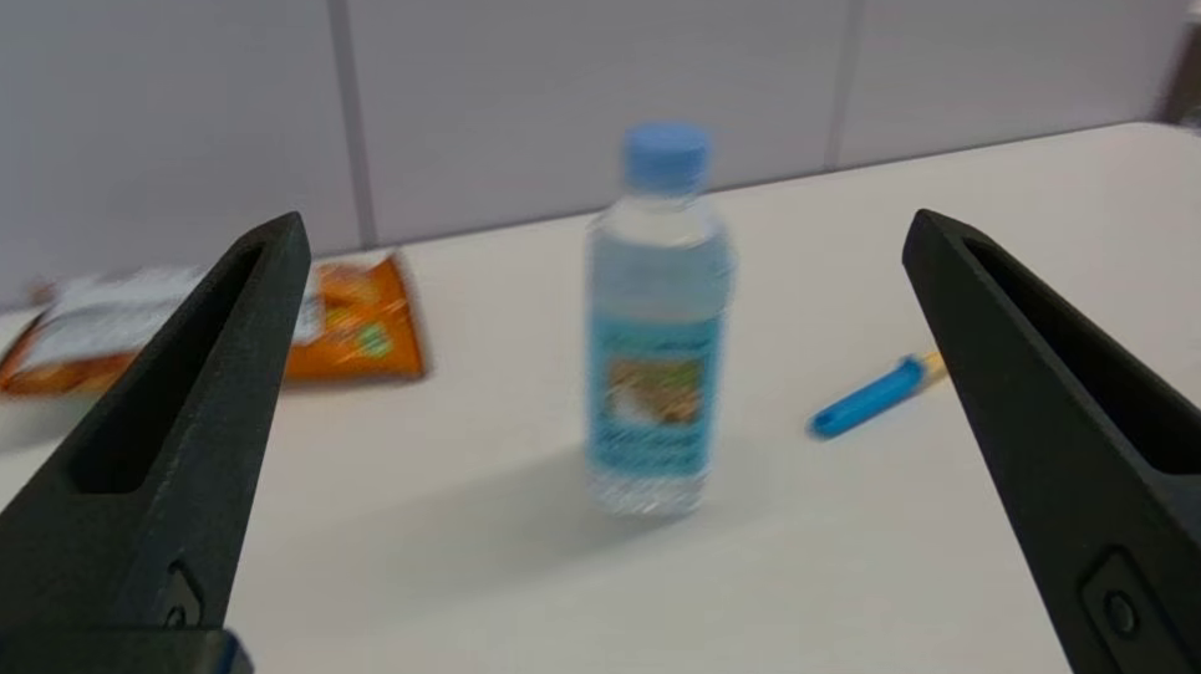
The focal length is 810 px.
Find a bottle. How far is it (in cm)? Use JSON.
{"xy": [658, 239], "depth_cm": 30.5}
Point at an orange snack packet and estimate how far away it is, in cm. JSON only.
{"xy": [354, 341], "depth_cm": 45.0}
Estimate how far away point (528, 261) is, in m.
0.575
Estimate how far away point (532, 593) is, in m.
0.332
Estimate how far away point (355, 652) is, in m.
0.309
